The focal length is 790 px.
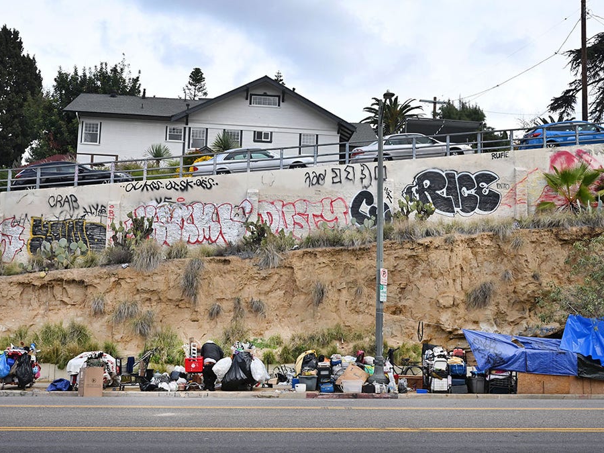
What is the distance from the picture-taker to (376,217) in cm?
2804

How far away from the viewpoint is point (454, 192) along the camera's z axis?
1111 inches

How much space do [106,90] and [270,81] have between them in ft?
66.8

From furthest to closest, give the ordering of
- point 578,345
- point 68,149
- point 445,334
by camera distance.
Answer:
1. point 68,149
2. point 445,334
3. point 578,345

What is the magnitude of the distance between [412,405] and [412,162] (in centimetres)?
1481

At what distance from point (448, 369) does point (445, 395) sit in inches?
34.4

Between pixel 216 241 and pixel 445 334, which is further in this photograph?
pixel 216 241

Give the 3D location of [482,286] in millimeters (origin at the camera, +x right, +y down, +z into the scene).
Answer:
(5748, 1907, 24981)

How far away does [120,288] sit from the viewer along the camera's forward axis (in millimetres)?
26753

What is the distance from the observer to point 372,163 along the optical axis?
94.3 feet

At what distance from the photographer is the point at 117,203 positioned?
3002 centimetres

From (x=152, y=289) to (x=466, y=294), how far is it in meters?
10.4

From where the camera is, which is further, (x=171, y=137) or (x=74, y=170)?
(x=171, y=137)

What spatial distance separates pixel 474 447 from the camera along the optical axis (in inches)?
382

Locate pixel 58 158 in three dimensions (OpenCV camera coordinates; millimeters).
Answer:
(-13508, -3807, 44689)

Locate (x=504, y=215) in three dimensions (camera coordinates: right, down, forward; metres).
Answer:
(7.14, -0.38, 27.59)

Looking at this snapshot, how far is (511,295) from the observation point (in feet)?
81.9

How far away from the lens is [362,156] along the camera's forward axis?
3003 cm

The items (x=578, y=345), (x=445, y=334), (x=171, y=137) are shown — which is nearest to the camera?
(x=578, y=345)

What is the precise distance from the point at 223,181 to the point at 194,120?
47.9ft

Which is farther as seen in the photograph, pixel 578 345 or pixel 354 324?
pixel 354 324

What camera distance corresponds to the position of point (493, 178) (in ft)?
91.9

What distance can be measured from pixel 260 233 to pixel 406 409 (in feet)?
46.0
